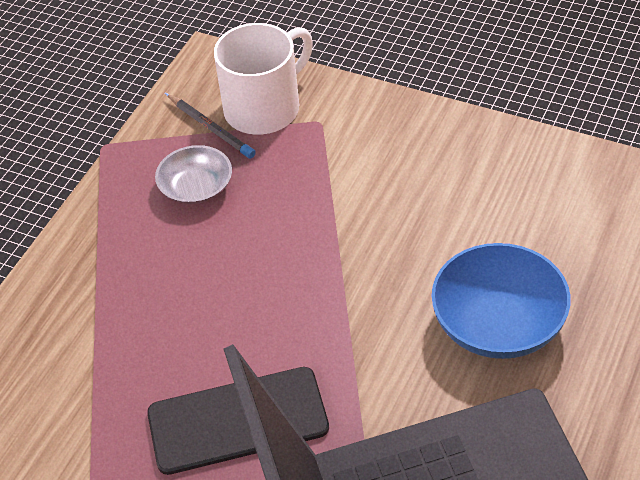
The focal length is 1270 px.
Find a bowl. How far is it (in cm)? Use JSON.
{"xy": [193, 174], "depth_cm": 129.8}
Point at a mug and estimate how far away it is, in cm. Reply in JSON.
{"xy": [265, 91], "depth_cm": 129.0}
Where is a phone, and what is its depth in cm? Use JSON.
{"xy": [222, 422], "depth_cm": 109.8}
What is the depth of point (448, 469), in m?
1.049
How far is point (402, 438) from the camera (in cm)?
107.2
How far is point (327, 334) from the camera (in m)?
1.162
